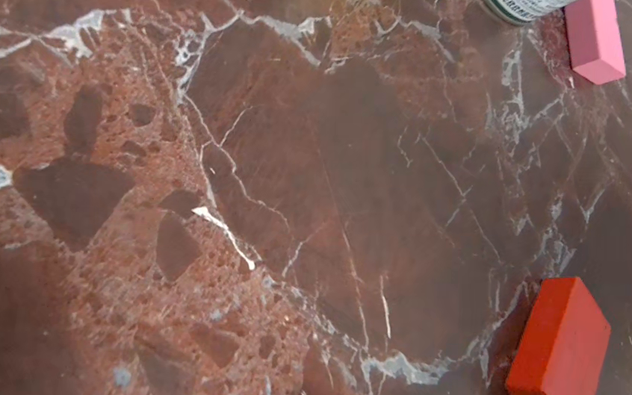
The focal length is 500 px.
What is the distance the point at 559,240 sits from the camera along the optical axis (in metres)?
0.295

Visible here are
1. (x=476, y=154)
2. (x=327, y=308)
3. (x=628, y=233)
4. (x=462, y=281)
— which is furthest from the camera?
(x=628, y=233)

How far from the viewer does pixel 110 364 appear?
0.125 metres

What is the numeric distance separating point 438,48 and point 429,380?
13.7 centimetres

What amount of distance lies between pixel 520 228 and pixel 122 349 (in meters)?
0.203

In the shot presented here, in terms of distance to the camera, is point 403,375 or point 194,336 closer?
point 194,336

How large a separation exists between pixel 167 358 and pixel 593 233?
25.7 cm

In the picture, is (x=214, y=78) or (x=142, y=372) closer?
(x=142, y=372)

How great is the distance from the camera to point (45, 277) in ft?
0.382

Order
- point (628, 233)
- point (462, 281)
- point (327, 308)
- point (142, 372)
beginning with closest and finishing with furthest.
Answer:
point (142, 372)
point (327, 308)
point (462, 281)
point (628, 233)

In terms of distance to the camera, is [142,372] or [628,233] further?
[628,233]

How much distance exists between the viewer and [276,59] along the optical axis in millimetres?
185

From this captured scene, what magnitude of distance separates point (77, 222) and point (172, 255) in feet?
0.098

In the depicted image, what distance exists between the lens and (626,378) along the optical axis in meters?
0.310

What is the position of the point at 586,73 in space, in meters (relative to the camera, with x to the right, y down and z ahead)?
(0.150, -0.070, 0.350)

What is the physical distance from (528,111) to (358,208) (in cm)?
14.3

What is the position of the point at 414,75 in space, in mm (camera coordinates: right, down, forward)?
(40, -51, 240)

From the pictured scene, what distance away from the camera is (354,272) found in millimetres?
193

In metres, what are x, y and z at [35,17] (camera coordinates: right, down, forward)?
(-0.078, -0.047, 0.123)

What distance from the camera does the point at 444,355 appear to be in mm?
219

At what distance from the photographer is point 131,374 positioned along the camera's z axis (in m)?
0.129

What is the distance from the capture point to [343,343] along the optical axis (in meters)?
0.184

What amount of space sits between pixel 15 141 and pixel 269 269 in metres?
0.087
